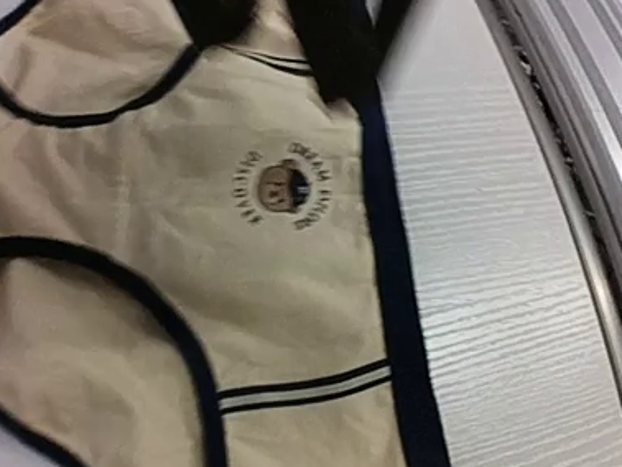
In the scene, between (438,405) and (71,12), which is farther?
(71,12)

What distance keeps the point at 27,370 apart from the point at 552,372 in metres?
0.210

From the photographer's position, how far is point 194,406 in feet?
0.646

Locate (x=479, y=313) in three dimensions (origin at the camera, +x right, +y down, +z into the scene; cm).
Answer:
(6.8, 3.2, 21.7)

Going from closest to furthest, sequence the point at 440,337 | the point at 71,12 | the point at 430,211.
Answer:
the point at 440,337, the point at 430,211, the point at 71,12

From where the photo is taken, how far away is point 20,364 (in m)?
0.198

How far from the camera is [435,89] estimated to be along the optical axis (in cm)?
25.9

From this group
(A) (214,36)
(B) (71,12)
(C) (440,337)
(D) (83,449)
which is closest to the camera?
(A) (214,36)

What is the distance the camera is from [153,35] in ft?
0.856

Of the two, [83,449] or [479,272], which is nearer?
[83,449]

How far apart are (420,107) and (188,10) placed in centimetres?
14.8

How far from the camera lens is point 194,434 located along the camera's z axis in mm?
193

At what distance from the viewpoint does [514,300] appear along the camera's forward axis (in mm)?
220

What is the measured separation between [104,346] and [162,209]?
0.061 meters

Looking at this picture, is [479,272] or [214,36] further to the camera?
[479,272]

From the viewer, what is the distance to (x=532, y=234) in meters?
0.232

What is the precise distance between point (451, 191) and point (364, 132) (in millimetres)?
46

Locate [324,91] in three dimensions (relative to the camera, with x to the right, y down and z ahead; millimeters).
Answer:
(3, -28, 107)

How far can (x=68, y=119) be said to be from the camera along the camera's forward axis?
241 millimetres

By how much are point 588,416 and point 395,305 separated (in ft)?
0.309

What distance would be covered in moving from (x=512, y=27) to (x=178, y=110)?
182 millimetres

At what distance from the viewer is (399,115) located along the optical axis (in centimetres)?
25.1

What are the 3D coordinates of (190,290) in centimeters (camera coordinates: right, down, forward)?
(-4.7, 2.2, 21.4)
